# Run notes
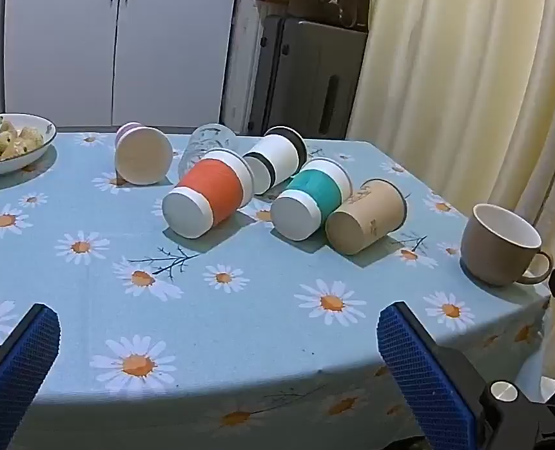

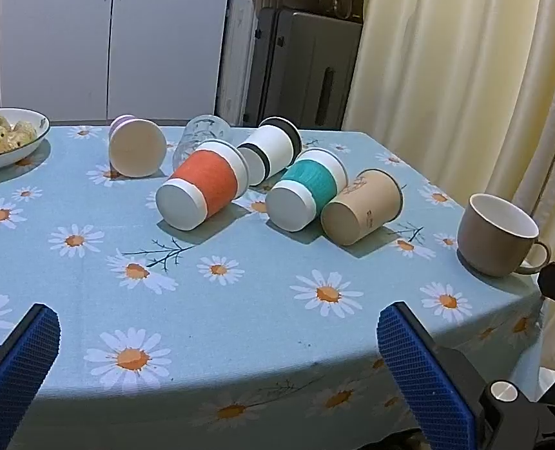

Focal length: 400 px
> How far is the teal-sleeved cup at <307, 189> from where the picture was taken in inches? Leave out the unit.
16.7
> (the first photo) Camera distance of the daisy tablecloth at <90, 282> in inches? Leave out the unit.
12.6
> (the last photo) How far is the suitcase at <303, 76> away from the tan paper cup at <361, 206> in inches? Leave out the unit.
41.4
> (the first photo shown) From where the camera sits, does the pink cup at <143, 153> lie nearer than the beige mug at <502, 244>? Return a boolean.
false
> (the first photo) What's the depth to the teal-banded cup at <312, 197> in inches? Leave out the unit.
16.8
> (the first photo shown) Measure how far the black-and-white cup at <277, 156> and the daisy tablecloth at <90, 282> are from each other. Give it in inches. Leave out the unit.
11.4
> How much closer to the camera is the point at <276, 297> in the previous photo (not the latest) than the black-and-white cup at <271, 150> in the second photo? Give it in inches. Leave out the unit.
5.8
